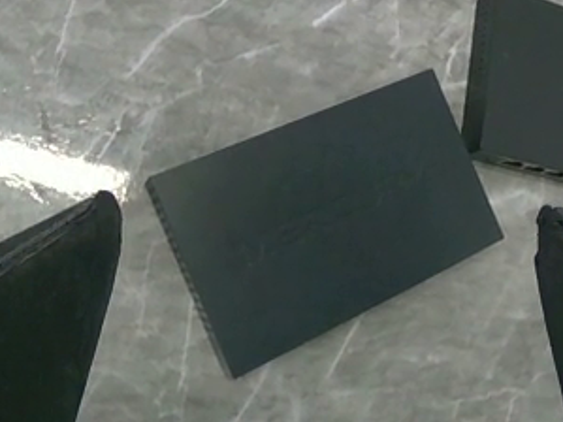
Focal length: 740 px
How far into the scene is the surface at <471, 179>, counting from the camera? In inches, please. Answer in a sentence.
The camera sees the surface at <471, 179> at a depth of 15 inches.

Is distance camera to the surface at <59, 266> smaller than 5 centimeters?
No

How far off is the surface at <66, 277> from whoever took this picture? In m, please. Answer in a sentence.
The surface at <66, 277> sits 0.13 meters from the camera.

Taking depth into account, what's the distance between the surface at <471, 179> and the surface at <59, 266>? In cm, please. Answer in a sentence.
The surface at <471, 179> and the surface at <59, 266> sit about 30 centimeters from each other.

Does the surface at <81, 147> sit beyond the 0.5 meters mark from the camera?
No

